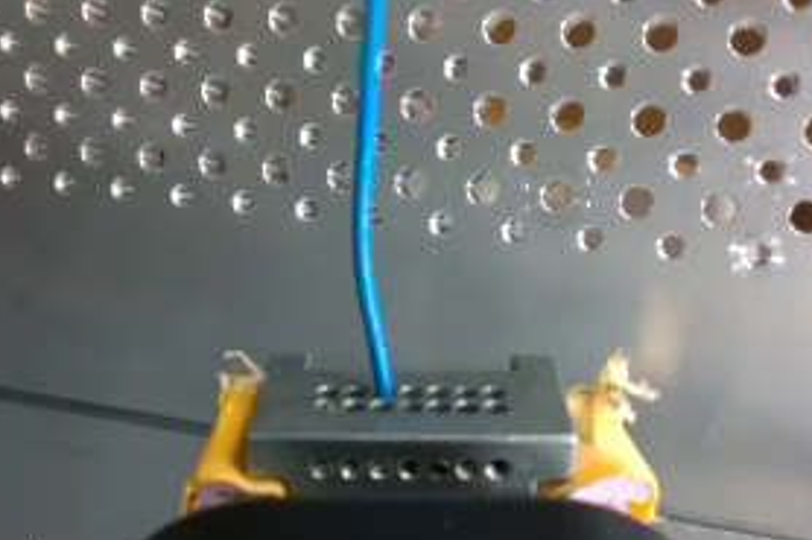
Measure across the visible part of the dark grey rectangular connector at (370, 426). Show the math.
Physical size: about 4.1 cm
Opposite edges: (252, 426), (568, 426)
Size in pixels = 568 - 252 = 316 px
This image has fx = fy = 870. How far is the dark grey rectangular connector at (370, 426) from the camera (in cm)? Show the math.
Distance = focal length * physical size / size in pixels = 870 * 4.1 / 316 = 11.3 cm
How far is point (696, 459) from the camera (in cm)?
23.1
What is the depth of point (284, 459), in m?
0.114
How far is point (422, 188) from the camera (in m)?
0.243
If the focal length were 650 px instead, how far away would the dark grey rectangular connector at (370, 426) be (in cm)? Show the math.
Distance = focal length * physical size / size in pixels = 650 * 4.1 / 316 = 8.4 cm
